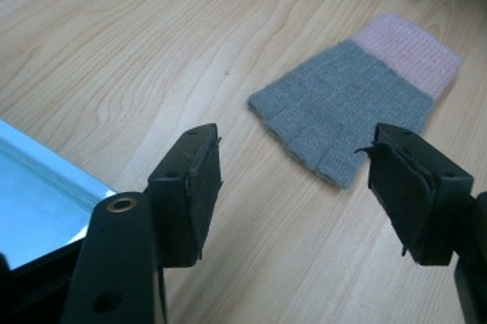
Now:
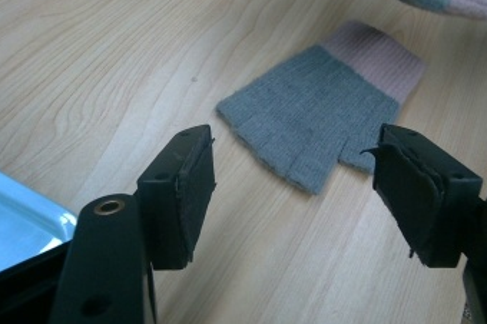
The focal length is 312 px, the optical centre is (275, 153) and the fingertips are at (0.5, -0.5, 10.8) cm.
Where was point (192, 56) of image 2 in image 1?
[225, 50]
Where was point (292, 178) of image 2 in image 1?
[322, 172]
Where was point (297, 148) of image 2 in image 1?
[327, 142]
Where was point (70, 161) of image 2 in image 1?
[111, 149]
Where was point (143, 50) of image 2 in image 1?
[179, 45]
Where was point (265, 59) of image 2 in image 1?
[296, 54]
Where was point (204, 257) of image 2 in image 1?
[233, 245]
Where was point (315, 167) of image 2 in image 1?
[345, 161]
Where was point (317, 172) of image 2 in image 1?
[346, 166]
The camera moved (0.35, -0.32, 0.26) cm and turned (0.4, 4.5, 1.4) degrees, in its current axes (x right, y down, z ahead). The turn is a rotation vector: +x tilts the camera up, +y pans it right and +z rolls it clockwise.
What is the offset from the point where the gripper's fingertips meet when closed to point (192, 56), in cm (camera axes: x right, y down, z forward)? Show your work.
Match in image 1: (225, 50)
Lens distortion: small
Without the rotation = (225, 50) rotated by (-0.4, -4.5, -1.4) degrees = (197, 52)
Disparity in x = 197 - 192 = 5 px, too small to triangulate
Depth by eye ~ 23.8 cm
Right of the camera = (x - centre x) * depth / focal length = (192 - 275) * 23.8 / 312 = -6.3 cm
Down from the camera = (y - centre y) * depth / focal length = (56 - 153) * 23.8 / 312 = -7.4 cm
Offset = (right, down, depth) - fingertips = (-6.3, -7.4, 23.8) - (0.5, -0.5, 10.8) = (-6.8, -6.9, 13.0) cm
Between the fingers? no
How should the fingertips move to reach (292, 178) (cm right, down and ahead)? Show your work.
Match in image 1: (322, 172)
Lens distortion: small
Without the rotation = (322, 172) rotated by (-0.4, -4.5, -1.4) degrees = (298, 173)
Disparity in x = 298 - 292 = 6 px, too small to triangulate
Depth by eye ~ 20.3 cm
Right of the camera = (x - centre x) * depth / focal length = (292 - 275) * 20.3 / 312 = 1.1 cm
Down from the camera = (y - centre y) * depth / focal length = (178 - 153) * 20.3 / 312 = 1.6 cm
Offset = (right, down, depth) - fingertips = (1.1, 1.6, 20.3) - (0.5, -0.5, 10.8) = (0.6, 2.1, 9.5) cm
Between the fingers? no
